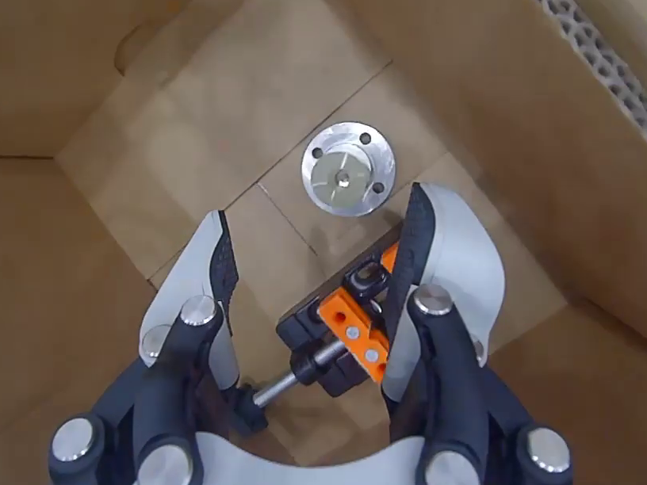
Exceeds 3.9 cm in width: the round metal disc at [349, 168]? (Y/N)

Y

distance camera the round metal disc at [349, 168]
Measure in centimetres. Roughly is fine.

23 cm

